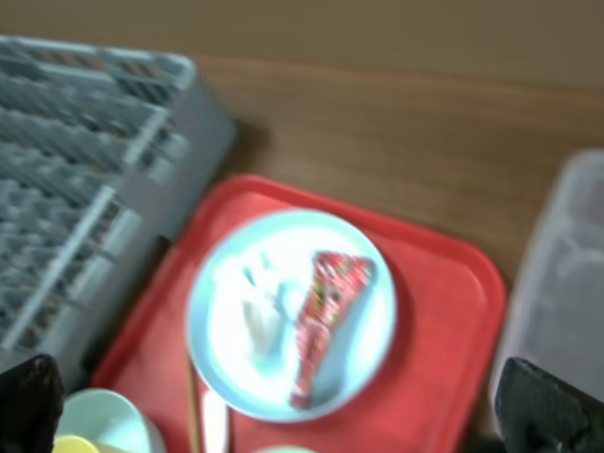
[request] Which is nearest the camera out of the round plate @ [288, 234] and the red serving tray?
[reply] The red serving tray
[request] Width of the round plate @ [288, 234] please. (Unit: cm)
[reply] 18.3 cm
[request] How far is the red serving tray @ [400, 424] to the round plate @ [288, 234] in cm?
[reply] 18.6 cm
